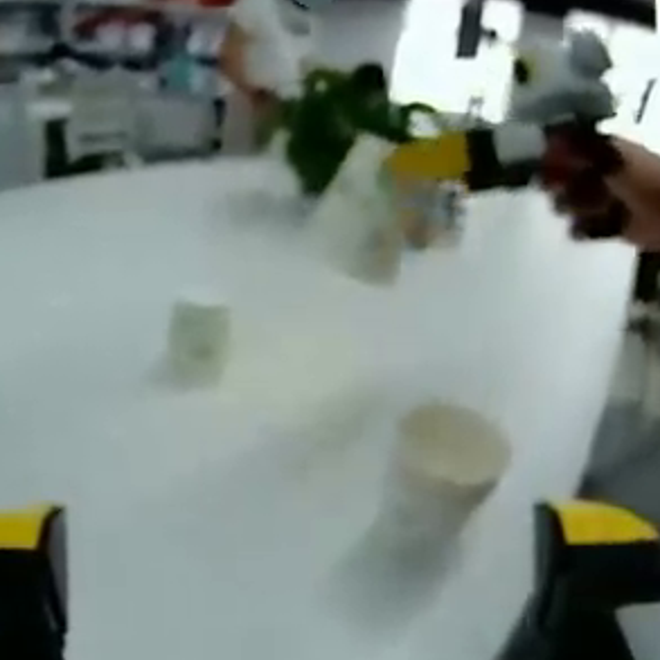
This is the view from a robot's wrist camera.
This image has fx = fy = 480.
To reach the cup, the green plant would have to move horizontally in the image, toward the left.
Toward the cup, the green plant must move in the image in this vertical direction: down.
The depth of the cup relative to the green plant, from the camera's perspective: closer.
